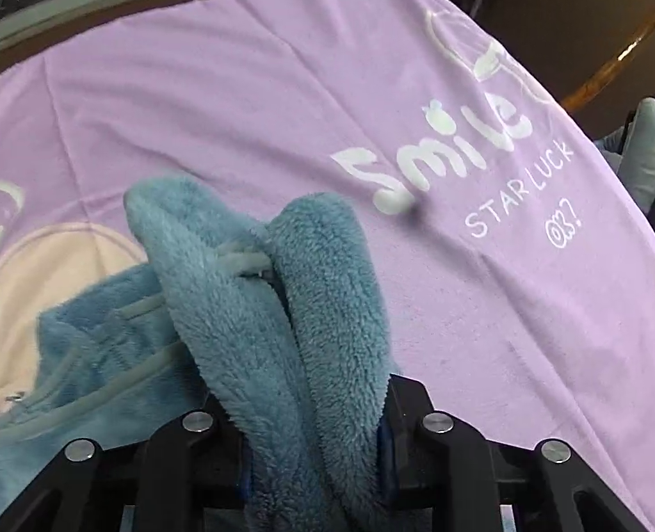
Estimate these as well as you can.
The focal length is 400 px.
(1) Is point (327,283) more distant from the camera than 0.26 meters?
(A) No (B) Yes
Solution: (A) No
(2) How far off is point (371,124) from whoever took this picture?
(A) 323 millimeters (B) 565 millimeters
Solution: (A) 323 millimeters
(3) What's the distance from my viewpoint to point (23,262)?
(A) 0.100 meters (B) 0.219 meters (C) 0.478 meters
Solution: (B) 0.219 meters
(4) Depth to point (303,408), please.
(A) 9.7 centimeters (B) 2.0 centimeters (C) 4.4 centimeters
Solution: (A) 9.7 centimeters
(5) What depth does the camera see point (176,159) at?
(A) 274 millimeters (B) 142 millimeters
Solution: (A) 274 millimeters
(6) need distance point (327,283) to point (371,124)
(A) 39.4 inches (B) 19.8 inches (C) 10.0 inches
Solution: (C) 10.0 inches
